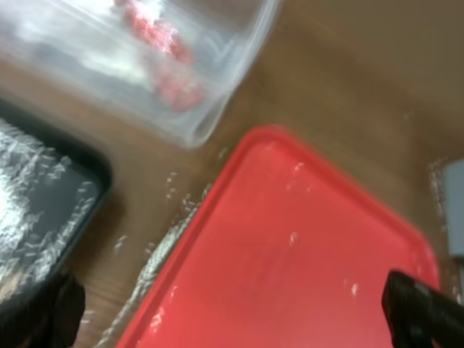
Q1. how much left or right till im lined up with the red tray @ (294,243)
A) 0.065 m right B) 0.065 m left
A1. A

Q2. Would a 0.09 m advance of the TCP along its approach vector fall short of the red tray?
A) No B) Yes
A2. B

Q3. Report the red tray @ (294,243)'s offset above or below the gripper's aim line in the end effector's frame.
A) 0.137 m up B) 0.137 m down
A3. B

